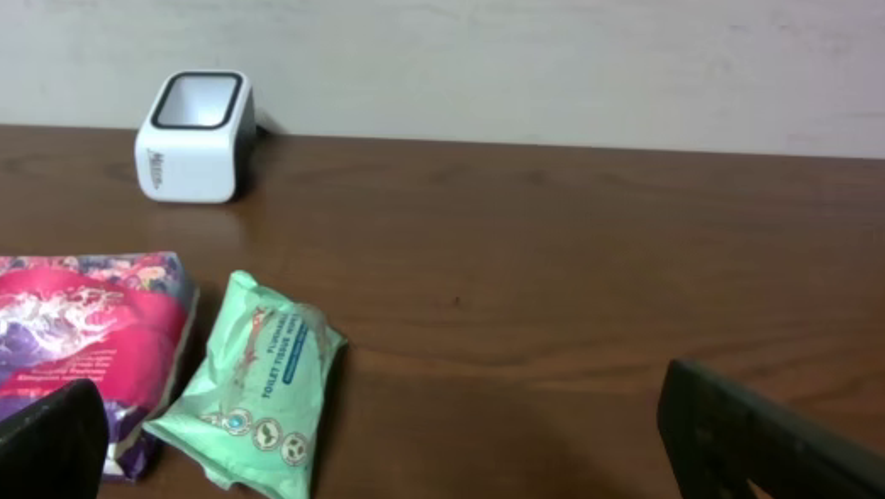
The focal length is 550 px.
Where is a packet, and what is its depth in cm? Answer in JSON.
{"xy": [241, 420], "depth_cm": 24.3}
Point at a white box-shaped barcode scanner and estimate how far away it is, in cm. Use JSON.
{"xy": [199, 129], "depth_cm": 46.4}
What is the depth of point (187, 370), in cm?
31.2
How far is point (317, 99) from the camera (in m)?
0.586
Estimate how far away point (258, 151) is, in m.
0.574
